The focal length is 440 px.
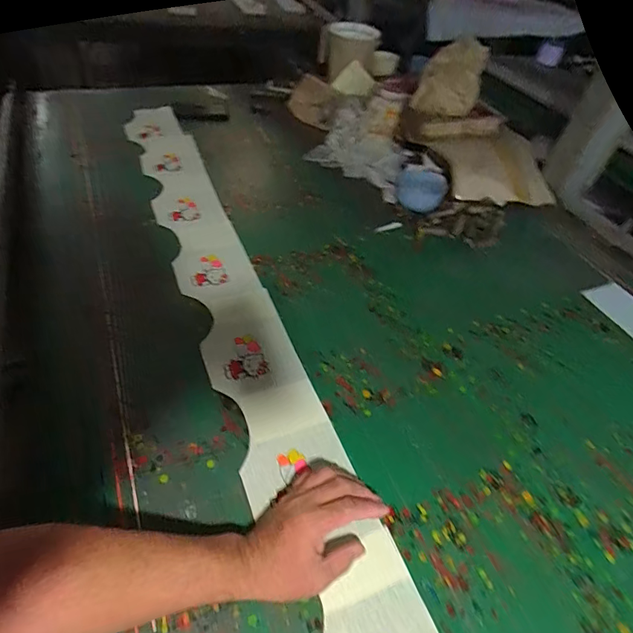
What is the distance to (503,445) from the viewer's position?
625 millimetres

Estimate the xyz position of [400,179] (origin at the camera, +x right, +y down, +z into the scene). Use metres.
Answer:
(0.201, -0.326, 1.054)

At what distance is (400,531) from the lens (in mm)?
526

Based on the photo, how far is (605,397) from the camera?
694mm

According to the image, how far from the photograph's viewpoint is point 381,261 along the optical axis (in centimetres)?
87.8

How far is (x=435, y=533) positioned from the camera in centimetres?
53.3

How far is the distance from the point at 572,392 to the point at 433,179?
585mm

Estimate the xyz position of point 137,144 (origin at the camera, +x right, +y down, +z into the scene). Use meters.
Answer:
(-0.446, -0.428, 1.100)

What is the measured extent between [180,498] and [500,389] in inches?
19.23

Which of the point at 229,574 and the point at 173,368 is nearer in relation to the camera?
the point at 229,574

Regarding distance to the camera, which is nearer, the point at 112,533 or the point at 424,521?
the point at 112,533

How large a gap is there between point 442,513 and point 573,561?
0.16 meters

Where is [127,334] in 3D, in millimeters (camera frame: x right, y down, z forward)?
(-343, 33, 801)

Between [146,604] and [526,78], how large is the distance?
7.573ft

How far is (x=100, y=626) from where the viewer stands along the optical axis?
1.233 ft

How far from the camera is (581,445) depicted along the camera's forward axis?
63.5cm

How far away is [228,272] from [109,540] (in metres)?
0.52

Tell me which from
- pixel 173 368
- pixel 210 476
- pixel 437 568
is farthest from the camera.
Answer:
pixel 173 368

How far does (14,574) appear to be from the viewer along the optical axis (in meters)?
0.34

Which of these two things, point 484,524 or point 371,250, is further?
point 371,250

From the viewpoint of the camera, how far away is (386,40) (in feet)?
4.12

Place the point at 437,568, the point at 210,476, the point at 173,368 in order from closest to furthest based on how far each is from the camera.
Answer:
the point at 437,568 < the point at 210,476 < the point at 173,368

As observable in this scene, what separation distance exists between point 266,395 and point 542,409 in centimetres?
41.7
